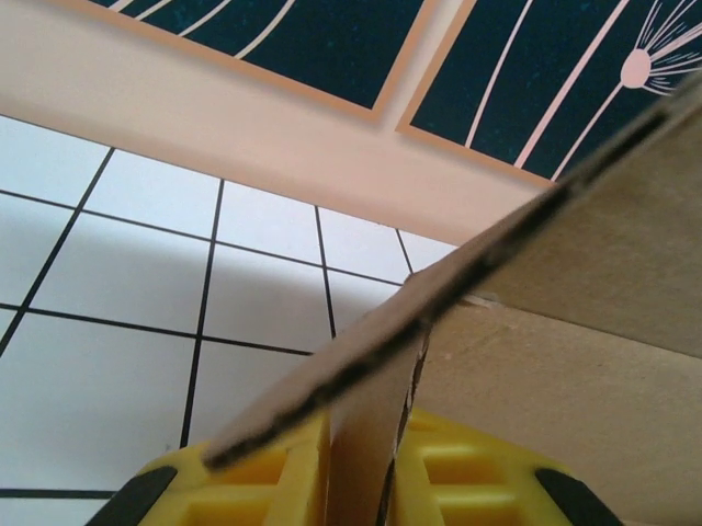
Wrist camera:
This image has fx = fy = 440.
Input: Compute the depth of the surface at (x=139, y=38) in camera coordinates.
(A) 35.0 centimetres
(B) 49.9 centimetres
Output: A
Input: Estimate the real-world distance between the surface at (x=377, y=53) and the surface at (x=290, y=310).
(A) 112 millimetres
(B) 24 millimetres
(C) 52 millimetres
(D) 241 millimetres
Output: D
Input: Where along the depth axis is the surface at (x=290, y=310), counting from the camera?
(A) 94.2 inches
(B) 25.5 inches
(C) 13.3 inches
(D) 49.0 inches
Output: C
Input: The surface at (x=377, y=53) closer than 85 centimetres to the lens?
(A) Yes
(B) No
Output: A
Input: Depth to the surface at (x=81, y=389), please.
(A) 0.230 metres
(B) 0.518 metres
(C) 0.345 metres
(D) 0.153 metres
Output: A
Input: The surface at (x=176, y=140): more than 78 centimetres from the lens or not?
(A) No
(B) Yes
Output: A
